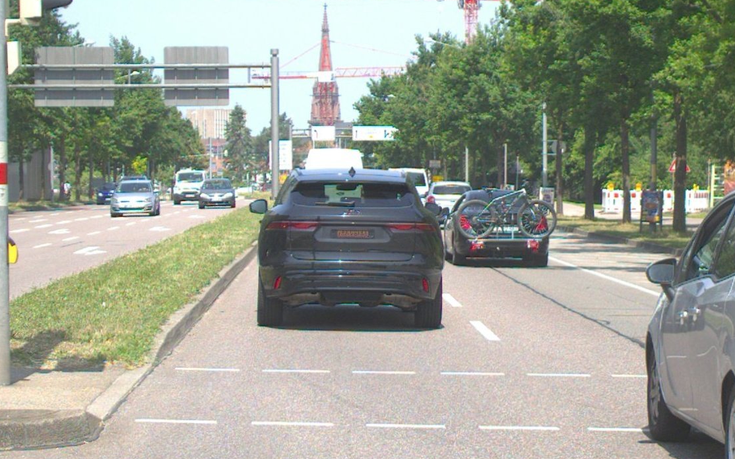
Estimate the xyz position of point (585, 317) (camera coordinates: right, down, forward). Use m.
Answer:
(2.45, 0.98, 25.37)

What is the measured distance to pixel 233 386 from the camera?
16.4 meters

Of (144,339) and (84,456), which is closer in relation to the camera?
(84,456)

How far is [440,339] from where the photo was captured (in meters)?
21.5

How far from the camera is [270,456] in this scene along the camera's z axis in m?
12.5

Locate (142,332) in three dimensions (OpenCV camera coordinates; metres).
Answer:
(-1.86, 0.85, 18.79)

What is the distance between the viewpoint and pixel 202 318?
21.8 meters

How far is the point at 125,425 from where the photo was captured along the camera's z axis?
13.7 meters

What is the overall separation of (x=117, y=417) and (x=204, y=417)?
622mm

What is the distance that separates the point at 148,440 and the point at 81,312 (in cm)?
793

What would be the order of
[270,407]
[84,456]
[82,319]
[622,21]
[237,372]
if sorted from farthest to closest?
[622,21] > [82,319] > [237,372] > [270,407] > [84,456]

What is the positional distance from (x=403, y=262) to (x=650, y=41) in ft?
116

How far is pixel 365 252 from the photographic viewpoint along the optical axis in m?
22.0

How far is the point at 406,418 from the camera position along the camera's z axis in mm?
14397

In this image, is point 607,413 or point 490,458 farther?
point 607,413

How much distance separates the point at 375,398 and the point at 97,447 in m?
3.55

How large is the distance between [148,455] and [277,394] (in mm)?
3489

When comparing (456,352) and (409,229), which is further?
(409,229)

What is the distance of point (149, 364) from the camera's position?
1765 cm

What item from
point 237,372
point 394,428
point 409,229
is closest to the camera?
point 394,428

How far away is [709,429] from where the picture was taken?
1274 centimetres

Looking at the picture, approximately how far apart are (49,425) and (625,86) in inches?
2304

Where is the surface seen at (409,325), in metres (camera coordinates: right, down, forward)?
(0.43, 0.99, 23.37)
